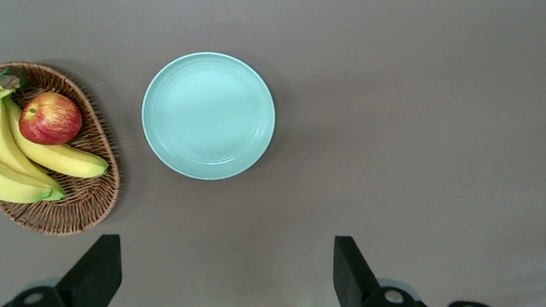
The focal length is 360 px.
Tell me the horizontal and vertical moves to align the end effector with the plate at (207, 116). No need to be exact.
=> Move 6 centimetres left and 1 centimetre up to align with the plate at (207, 116).
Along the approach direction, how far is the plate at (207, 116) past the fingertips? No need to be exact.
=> It's 39 centimetres.
